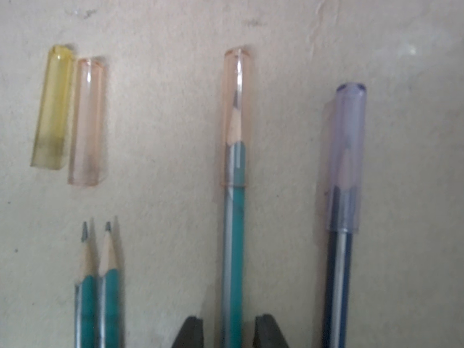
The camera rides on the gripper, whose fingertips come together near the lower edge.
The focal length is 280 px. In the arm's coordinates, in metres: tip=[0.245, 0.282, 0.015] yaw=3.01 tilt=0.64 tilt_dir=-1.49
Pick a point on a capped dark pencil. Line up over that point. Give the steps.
Capped dark pencil: pixel (337, 298)
Where the gripper would land: (231, 335)
Error right in the picture ≈ 0.036 m
Error up in the picture ≈ 0.013 m
Picture right, in the arm's axes = (cos(yaw), sin(yaw)) = (cos(3.01), sin(3.01)) = (-0.991, 0.131)
Picture up, in the arm's axes = (-sin(yaw), cos(yaw)) = (-0.131, -0.991)
Move = error right × picture right + error up × picture up = 0.036 × (-0.991, 0.131) + 0.013 × (-0.131, -0.991) = (-0.037, -0.008) m
Target = tip + move = (0.245, 0.282) + (-0.037, -0.008) = (0.208, 0.274) m
Length of the move = √((-0.037)² + (-0.008)²) = 0.038 m
Lined up already (within 0.02 m)? 0.038 ≥ 0.02, so no
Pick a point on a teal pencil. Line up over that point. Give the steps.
Teal pencil: pixel (232, 254)
Where the gripper would land: (231, 335)
Error right in the picture ≈ 0.000 m
Error up in the picture ≈ 0.025 m
Picture right, in the arm's axes = (cos(yaw), sin(yaw)) = (cos(3.01), sin(3.01)) = (-0.991, 0.131)
Picture up, in the arm's axes = (-sin(yaw), cos(yaw)) = (-0.131, -0.991)
Move = error right × picture right + error up × picture up = 0.000 × (-0.991, 0.131) + 0.025 × (-0.131, -0.991) = (-0.003, -0.025) m
Target = tip + move = (0.245, 0.282) + (-0.003, -0.025) = (0.242, 0.257) m
Length of the move = √((-0.003)² + (-0.025)²) = 0.025 m
Lined up already (within 0.02 m)? 0.025 ≥ 0.02, so no
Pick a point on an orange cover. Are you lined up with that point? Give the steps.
Orange cover: pixel (236, 114)
Where the gripper would land: (231, 335)
Error right in the picture ≈ 0.001 m
Error up in the picture ≈ 0.074 m
Picture right, in the arm's axes = (cos(yaw), sin(yaw)) = (cos(3.01), sin(3.01)) = (-0.991, 0.131)
Picture up, in the arm's axes = (-sin(yaw), cos(yaw)) = (-0.131, -0.991)
Move = error right × picture right + error up × picture up = 0.001 × (-0.991, 0.131) + 0.074 × (-0.131, -0.991) = (-0.011, -0.073) m
Target = tip + move = (0.245, 0.282) + (-0.011, -0.073) = (0.234, 0.209) m
Length of the move = √((-0.011)² + (-0.073)²) = 0.074 m
Lined up (within 0.02 m)? 0.074 ≥ 0.02, so no
